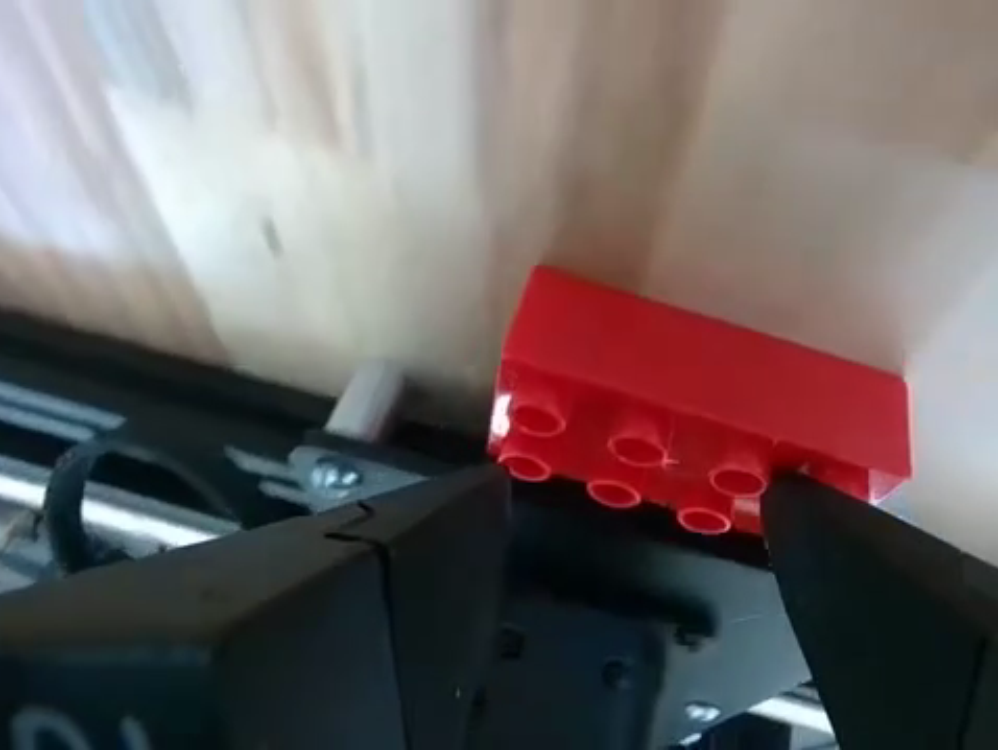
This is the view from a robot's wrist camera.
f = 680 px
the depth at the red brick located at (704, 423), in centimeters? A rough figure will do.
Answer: 10 cm
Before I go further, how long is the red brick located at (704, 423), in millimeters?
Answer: 60 mm
